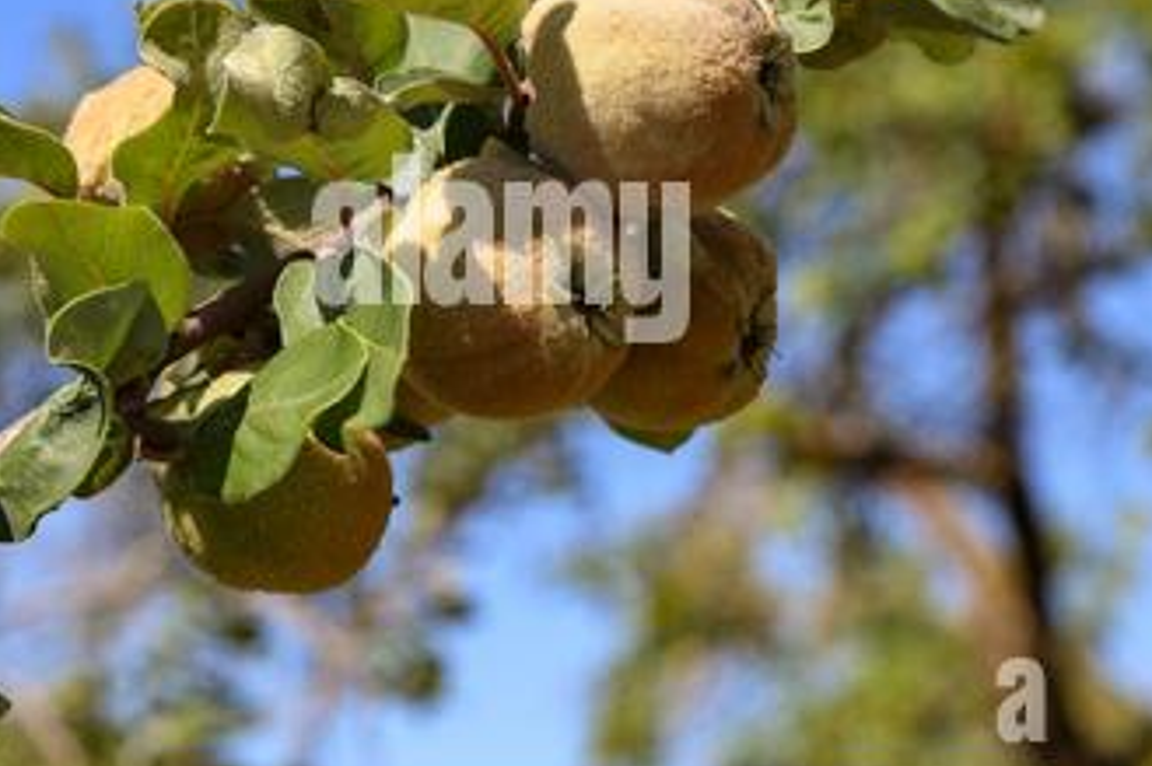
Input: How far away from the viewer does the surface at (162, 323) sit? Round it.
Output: 79 centimeters or so.
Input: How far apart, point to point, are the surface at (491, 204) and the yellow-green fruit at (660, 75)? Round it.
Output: Around 6 centimeters.
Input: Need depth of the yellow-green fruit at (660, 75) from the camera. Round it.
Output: 82 centimeters from the camera.
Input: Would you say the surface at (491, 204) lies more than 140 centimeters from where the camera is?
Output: No
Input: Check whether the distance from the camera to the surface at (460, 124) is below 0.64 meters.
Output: No
